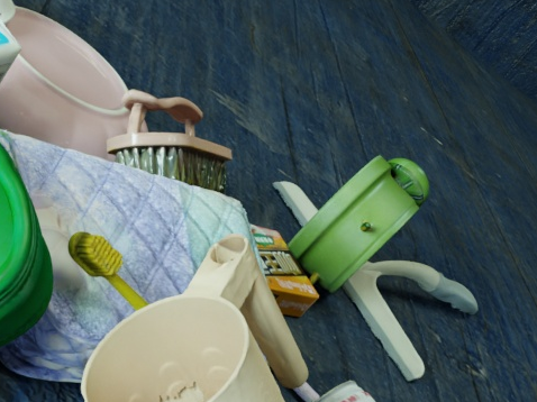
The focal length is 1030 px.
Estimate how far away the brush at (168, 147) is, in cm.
73.8
